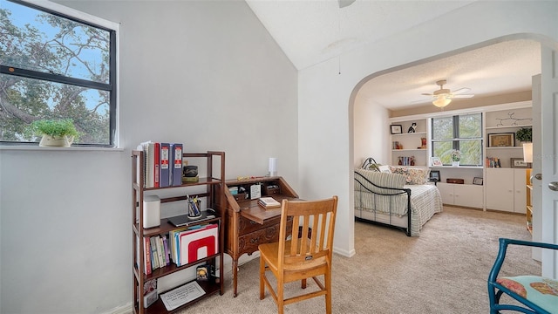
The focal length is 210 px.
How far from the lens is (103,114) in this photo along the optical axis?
5.20 feet

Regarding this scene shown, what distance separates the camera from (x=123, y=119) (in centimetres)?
158

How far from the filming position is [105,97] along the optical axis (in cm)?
159

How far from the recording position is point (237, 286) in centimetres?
191

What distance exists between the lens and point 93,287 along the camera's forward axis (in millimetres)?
1497

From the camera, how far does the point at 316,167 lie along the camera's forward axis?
281cm

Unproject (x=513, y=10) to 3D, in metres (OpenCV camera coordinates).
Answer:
(1.76, -1.11, 1.55)

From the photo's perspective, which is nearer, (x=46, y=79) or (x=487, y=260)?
(x=46, y=79)

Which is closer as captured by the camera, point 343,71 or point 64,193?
point 64,193

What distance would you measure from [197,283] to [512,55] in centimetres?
474

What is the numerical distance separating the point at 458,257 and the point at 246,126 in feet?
9.73

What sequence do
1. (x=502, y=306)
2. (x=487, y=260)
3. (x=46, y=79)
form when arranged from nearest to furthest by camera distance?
(x=502, y=306) < (x=46, y=79) < (x=487, y=260)

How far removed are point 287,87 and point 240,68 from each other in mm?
776

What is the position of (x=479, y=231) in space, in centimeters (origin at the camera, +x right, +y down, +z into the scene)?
(320, 119, 329)

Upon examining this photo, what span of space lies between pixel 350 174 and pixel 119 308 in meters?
2.48

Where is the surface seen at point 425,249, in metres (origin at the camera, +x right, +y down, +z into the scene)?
(1.89, 1.20, 2.67)

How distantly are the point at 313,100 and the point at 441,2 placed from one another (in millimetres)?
1517

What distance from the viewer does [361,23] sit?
2131mm

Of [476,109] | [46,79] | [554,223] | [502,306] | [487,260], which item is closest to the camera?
[502,306]

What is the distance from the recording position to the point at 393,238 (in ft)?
10.00

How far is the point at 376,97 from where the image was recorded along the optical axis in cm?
482

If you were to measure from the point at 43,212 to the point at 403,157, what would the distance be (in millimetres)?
6712
